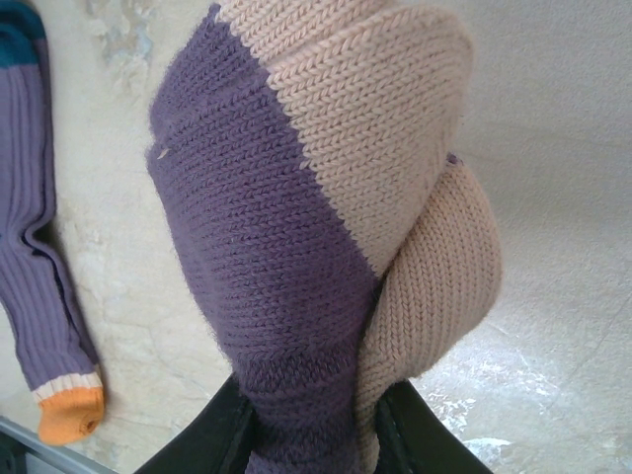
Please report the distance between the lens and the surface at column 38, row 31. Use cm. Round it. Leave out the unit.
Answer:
26
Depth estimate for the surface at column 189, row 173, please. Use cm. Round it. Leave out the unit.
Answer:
6
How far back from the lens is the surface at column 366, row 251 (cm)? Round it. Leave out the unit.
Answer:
6
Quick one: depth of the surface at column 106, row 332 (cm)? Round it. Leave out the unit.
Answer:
28
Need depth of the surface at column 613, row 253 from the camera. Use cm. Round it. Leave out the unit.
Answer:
14
